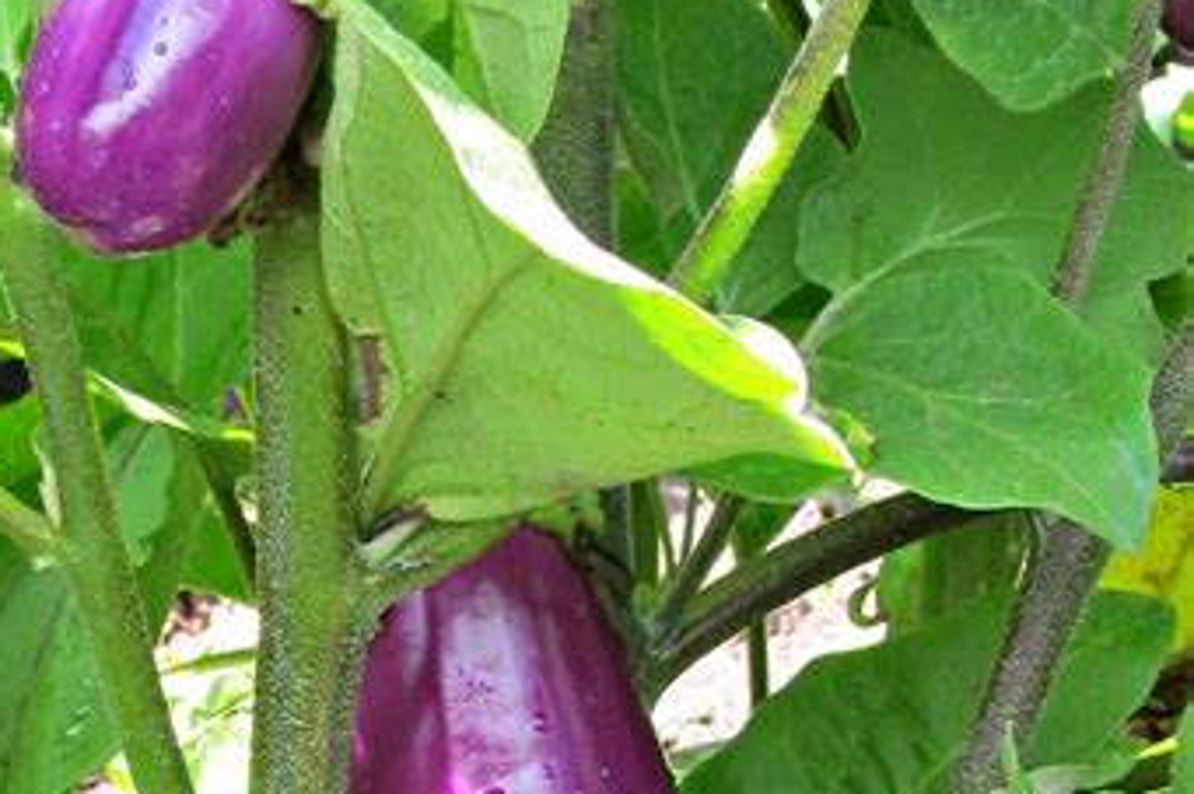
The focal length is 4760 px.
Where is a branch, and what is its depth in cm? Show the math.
Location: (793, 575)
Opposite edges: (642, 666), (978, 512)
Size in the image = √((978 − 642)² + (666 − 512)²) = 370 px
Real size ≈ 7.2 cm
Distance from the camera = focal length × real size / size in the image = 4760 × 7.2 / 370 = 92.6 cm
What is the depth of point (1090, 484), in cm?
77.6
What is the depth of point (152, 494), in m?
1.022
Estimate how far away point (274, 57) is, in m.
0.695
